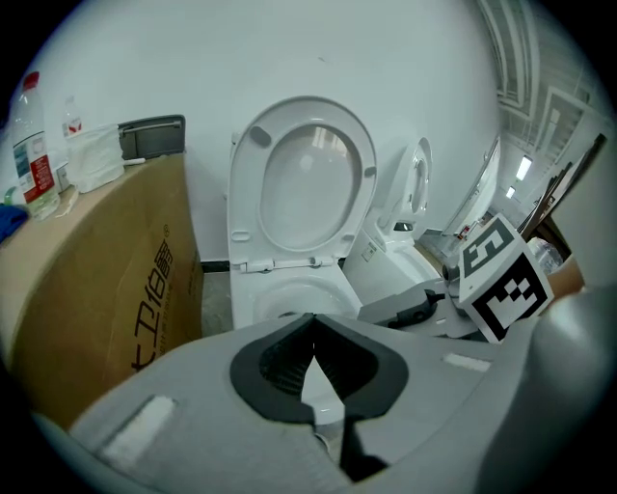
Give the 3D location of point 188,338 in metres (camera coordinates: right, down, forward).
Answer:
(-0.393, 0.301, 0.336)

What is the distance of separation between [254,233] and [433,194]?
1.58m

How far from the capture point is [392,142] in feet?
1.98

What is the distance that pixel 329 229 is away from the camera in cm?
40.1

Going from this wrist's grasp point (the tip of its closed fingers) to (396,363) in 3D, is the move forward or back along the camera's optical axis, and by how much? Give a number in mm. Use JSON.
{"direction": "back", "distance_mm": 67}

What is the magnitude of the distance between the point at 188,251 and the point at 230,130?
0.47 metres

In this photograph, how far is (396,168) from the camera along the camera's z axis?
719 mm

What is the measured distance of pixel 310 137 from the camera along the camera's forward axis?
0.24m

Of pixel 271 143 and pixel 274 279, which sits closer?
pixel 271 143

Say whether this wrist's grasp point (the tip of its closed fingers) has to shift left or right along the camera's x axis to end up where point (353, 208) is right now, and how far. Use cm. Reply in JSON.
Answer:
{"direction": "right", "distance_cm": 10.5}

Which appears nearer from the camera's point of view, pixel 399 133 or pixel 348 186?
pixel 348 186

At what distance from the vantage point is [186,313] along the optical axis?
14.82 inches

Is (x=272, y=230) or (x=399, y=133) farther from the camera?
(x=399, y=133)

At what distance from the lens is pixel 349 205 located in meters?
0.37

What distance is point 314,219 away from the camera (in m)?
0.36

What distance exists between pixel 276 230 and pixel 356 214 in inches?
8.70

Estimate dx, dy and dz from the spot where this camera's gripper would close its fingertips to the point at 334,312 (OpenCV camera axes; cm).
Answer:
(6.8, 16.8, 33.9)

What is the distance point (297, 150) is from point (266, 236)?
0.628 ft

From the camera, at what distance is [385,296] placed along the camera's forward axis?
716 mm

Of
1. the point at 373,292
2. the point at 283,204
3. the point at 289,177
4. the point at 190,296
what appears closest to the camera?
the point at 289,177

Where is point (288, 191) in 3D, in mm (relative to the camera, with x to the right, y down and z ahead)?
(-47, -113, 295)

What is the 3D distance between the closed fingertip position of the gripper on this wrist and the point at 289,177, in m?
0.26

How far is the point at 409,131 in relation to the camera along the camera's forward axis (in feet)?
1.91

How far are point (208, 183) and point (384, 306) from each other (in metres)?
0.64

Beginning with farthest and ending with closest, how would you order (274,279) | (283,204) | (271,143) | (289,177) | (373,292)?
1. (373,292)
2. (274,279)
3. (283,204)
4. (289,177)
5. (271,143)

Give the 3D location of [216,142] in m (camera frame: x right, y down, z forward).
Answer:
(-0.315, -0.343, 0.374)

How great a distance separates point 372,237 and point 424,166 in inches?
20.83
